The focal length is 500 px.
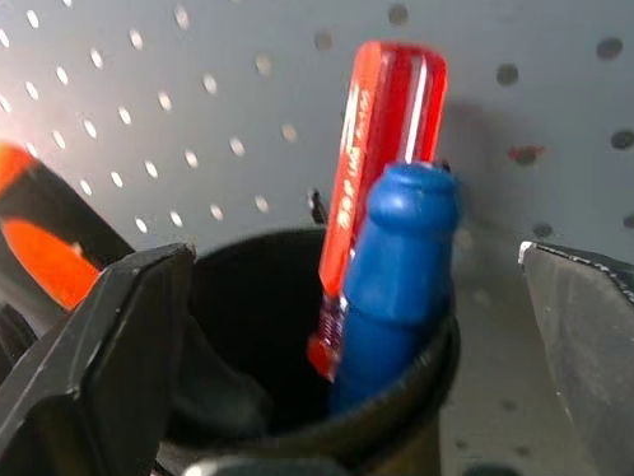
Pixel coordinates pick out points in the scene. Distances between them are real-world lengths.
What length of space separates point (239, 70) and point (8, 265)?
0.098 metres

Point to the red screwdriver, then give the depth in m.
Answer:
(377, 152), 0.119 m

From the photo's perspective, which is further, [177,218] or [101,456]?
[177,218]

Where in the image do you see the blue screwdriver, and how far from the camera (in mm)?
[395,278], 98 mm

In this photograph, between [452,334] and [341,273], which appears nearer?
[452,334]

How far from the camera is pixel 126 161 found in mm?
218

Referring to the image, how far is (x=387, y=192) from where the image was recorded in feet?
0.336

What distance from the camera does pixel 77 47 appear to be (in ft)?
0.646

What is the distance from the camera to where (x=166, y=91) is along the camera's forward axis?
188 millimetres

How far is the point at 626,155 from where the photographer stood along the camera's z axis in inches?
5.05

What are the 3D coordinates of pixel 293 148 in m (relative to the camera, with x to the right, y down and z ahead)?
(-0.008, -0.032, 0.175)

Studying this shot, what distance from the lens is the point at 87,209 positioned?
11.9 cm

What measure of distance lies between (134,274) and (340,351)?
0.051m

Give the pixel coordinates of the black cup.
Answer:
(295, 343)

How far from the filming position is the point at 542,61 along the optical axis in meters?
0.125

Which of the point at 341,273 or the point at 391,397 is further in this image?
the point at 341,273

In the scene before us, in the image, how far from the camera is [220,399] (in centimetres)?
11.4

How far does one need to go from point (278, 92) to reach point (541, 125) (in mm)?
83

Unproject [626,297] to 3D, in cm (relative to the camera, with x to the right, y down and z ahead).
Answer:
(4.5, 0.9, 7.3)

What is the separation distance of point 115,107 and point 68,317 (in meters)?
0.156
